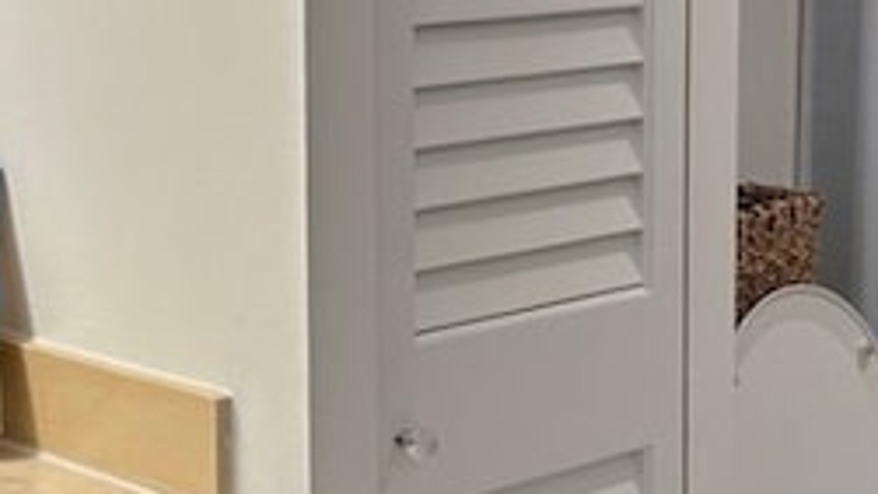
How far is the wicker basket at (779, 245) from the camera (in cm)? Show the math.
Edges: (745, 183), (740, 324)
Actual size: about 18.2 cm
Size in pixels = sqrt((745 - 740)^2 + (324 - 183)^2) = 141 px
Focal length: about 2130 px
Distance from the camera = focal length * actual size / size in pixels = 2130 * 18.2 / 141 = 274.9 cm
